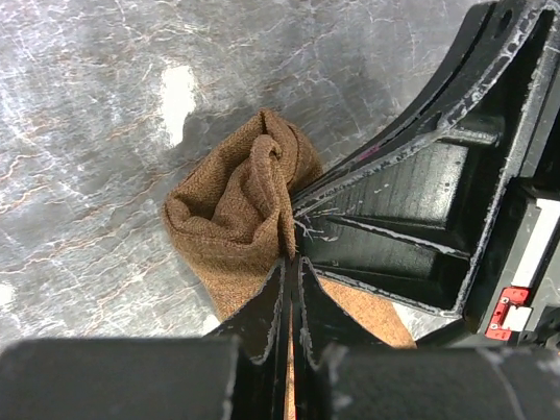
(1) How far away from the viewer does the point at (186, 91) sit?
Options: 7.6 centimetres | 3.8 centimetres | 1.9 centimetres | 15.4 centimetres
Solution: 15.4 centimetres
(2) For this image, is the point at (75, 62) less than 30 centimetres away from the camera?
Options: Yes | No
Solution: Yes
(3) How far from the point at (75, 62) is the point at (15, 127)?
Options: 1.8 centimetres | 4.5 centimetres | 2.8 centimetres
Solution: 2.8 centimetres
(4) Tell me the distance from the camera to the point at (103, 163).
Options: 21.7 centimetres | 14.9 centimetres
Solution: 14.9 centimetres
(5) Quick one: depth of the point at (259, 90)?
Options: 8.7 centimetres | 4.5 centimetres | 16.7 centimetres
Solution: 16.7 centimetres
(6) Which is the far one, the point at (15, 127) or the point at (118, 207)?
Options: the point at (15, 127) | the point at (118, 207)
Solution: the point at (118, 207)
(7) Please tell me the depth of the point at (437, 328) as seen from the camera.
Options: 6.2 centimetres | 13.5 centimetres | 2.9 centimetres | 29.1 centimetres
Solution: 29.1 centimetres
